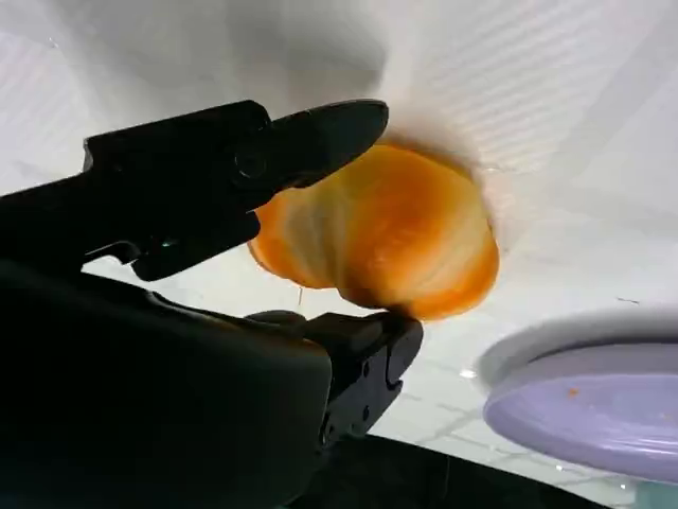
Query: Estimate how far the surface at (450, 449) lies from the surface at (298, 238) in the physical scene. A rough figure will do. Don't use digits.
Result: Four hundred forty-two millimetres
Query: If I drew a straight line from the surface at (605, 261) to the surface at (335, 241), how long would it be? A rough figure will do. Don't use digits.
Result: One hundred eighteen millimetres
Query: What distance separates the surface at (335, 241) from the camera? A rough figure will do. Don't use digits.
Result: One hundred thirty-two millimetres
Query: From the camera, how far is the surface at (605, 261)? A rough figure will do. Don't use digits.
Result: One hundred seventy-one millimetres
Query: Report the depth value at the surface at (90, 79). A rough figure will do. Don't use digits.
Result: One hundred sixty-one millimetres
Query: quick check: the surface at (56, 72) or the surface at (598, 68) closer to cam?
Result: The surface at (598, 68)
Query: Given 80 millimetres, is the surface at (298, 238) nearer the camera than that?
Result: No
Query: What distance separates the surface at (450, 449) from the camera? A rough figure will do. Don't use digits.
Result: Four hundred ninety-one millimetres
